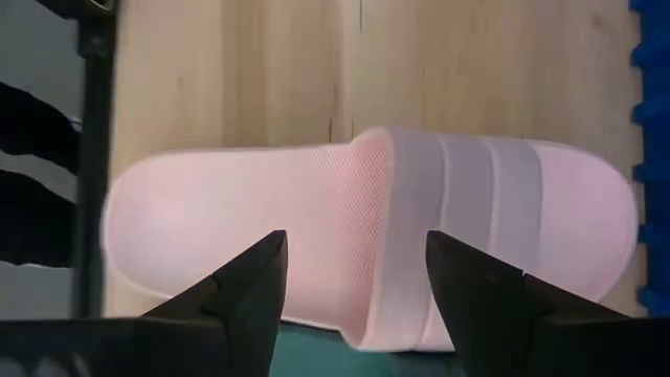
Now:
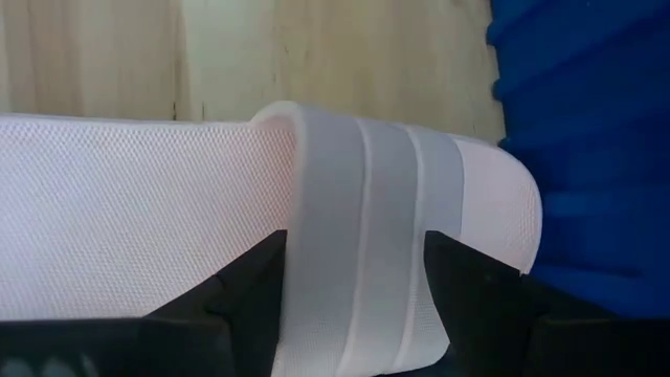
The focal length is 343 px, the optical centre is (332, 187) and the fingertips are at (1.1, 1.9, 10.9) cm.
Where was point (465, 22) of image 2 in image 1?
[607, 43]
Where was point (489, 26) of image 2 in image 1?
[635, 49]
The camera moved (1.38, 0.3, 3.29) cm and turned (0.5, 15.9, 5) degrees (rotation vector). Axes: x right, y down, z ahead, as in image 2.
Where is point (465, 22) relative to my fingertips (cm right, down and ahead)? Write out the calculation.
Same point in image 1: (607, 43)
Lens distortion: small
Without the rotation = (607, 43) rotated by (-0.5, -15.9, -5) degrees = (465, 52)
Parallax in y = 52 - 22 = 30 px
Pixels from centre = 52 - 187 = -135 px
Depth = (focal length * move down - pixels from centre * move ahead) / parallax = (343 * 0.3 - (-135) * 3.29) / 30 = (102.9 - (-444.15)) / 30 = 547.05 / 30 = 18.2 cm
Right of the camera = (x - centre x) * depth / focal length = (465 - 332) * 18.2 / 343 = 7.1 cm
Down from the camera = (y - centre y) * depth / focal length = (22 - 187) * 18.2 / 343 = -8.8 cm
Offset = (right, down, depth) - fingertips = (7.1, -8.8, 18.2) - (1.1, 1.9, 10.9) = (6.0, -10.7, 7.3) cm
Between the fingers? no
